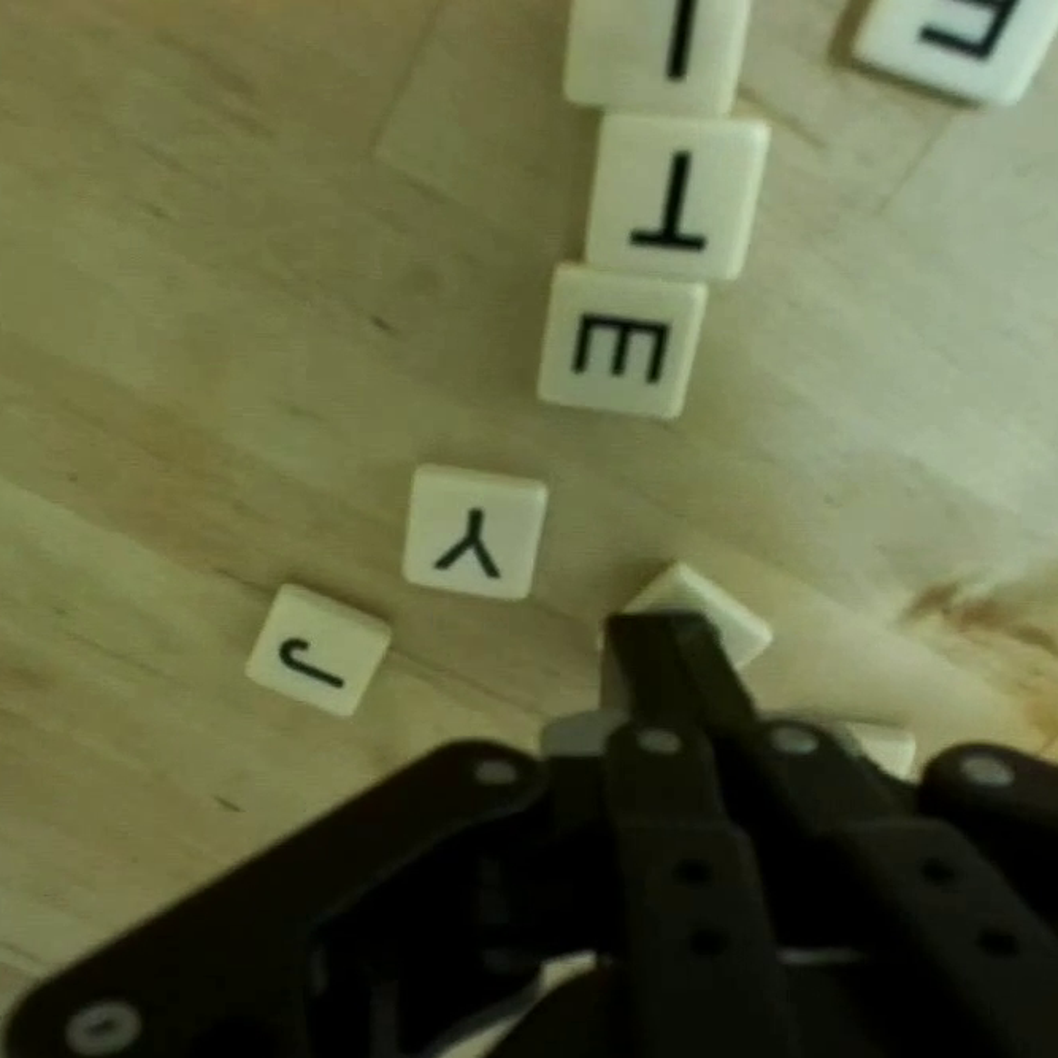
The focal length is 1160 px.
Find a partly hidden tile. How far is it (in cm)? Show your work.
Position in the image: (655, 49)
Edges: (567, 57), (741, 57)
Apparent size = 741 − 567 = 174 px
Physical size ≈ 1.9 cm
Distance = focal length × physical size / apparent size = 1160 × 1.9 / 174 = 12.7 cm
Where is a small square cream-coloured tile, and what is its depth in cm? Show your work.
Position in the image: (324, 644)
Edges: (263, 628), (373, 675)
Apparent size = √((373 − 263)² + (675 − 628)²) = 120 px
Physical size ≈ 1.8 cm
Distance = focal length × physical size / apparent size = 1160 × 1.8 / 120 = 17.4 cm
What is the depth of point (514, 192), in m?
0.14
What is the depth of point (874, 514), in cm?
16.1
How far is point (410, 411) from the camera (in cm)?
16.0
